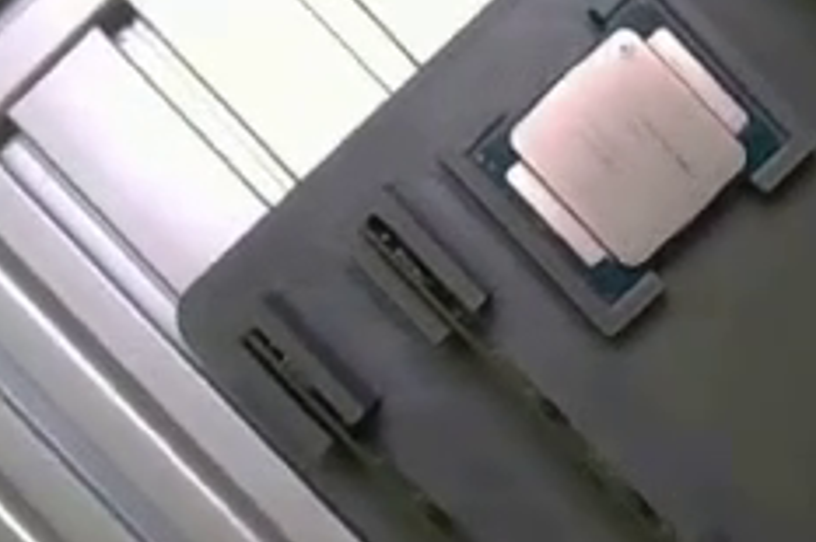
Q: How wide is the square silver processor at (628, 145), so I know how far to open the claw (inches)? Leave out the unit.
A: 1.9
